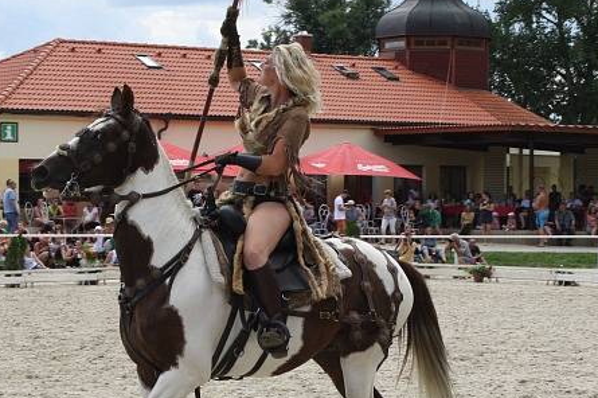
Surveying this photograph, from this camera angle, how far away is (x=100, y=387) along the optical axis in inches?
452

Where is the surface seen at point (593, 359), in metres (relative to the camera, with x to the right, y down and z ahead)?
(2.93, 1.60, 13.21)

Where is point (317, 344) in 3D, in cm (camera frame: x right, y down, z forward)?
(10, 78, 711)

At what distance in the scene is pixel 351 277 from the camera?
733 centimetres

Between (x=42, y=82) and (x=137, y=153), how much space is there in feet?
99.3

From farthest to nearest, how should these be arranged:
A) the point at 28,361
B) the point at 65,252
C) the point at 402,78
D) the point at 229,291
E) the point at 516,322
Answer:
the point at 402,78 → the point at 65,252 → the point at 516,322 → the point at 28,361 → the point at 229,291

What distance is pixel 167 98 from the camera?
38.1m

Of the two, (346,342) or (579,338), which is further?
(579,338)

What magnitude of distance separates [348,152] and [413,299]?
23.6 metres

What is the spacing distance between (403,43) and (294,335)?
41301mm

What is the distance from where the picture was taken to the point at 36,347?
14.3 m

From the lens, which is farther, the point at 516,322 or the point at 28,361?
the point at 516,322

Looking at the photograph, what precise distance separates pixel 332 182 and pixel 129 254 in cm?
3116

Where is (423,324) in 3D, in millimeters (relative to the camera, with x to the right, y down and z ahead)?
(741, 745, 7862)

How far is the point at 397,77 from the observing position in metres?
45.2

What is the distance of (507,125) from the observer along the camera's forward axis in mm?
36017

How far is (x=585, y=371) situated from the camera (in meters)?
12.3

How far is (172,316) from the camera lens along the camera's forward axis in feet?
21.3

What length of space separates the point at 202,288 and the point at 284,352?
584 mm

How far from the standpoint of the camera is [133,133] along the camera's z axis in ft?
22.0

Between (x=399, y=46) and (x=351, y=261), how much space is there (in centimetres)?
4091

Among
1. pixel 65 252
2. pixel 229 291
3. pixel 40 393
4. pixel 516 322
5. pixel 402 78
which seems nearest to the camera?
pixel 229 291

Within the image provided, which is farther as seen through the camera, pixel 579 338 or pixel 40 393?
pixel 579 338
